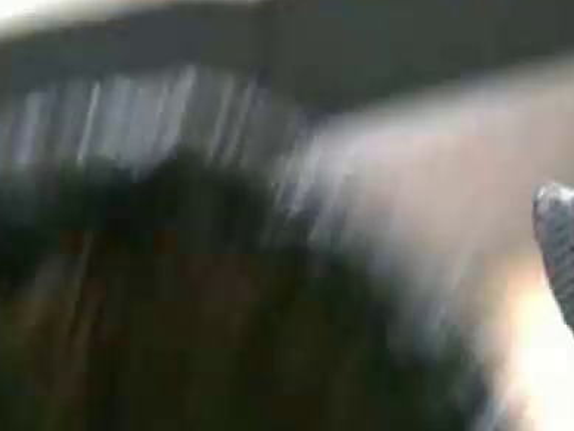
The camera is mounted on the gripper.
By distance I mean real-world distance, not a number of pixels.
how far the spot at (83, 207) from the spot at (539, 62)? The distance from the spot at (83, 207) to the spot at (539, 62) is 0.695 metres.
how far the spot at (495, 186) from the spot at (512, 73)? The distance from the spot at (495, 186) to the spot at (512, 73) is 0.102 metres.
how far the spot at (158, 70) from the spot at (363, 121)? The distance from the spot at (158, 70) to the spot at (363, 121) is 0.213 metres.
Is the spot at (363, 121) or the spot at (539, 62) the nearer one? Comparing how far the spot at (363, 121) and the spot at (539, 62) are from the camera, the nearer is the spot at (363, 121).
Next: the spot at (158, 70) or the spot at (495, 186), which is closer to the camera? Comparing how far the spot at (158, 70) and the spot at (495, 186) are from the camera, the nearer is the spot at (158, 70).
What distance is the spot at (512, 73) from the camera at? The camera's distance to the spot at (512, 73) comes out to 0.825 metres.
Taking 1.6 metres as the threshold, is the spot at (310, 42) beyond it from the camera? No.
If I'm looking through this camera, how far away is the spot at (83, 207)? The camera's distance to the spot at (83, 207) comes out to 0.260 metres.
